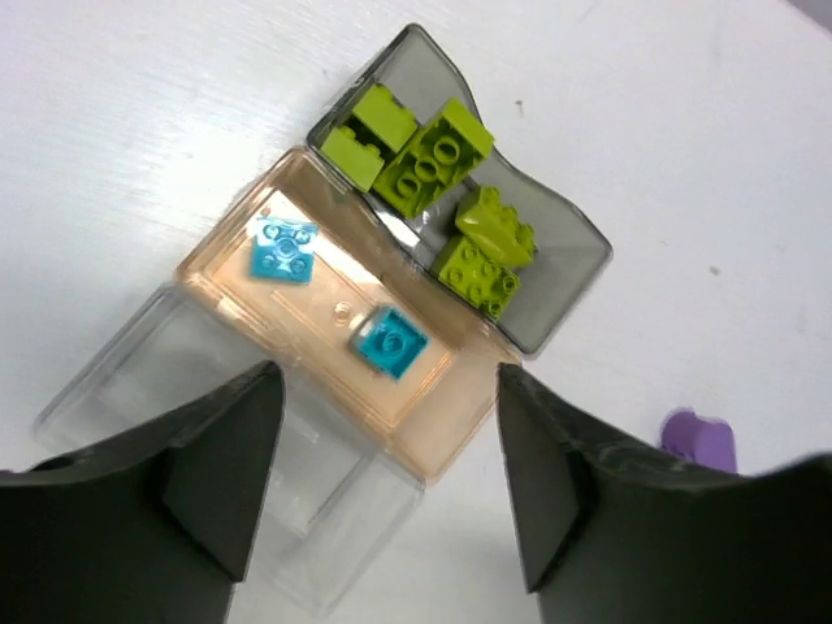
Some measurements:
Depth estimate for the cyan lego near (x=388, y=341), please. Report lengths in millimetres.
292 mm
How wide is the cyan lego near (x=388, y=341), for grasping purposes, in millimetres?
35 mm
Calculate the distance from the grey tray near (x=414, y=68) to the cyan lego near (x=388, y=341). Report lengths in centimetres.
14.4 cm
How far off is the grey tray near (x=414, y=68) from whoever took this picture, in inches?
10.0 in
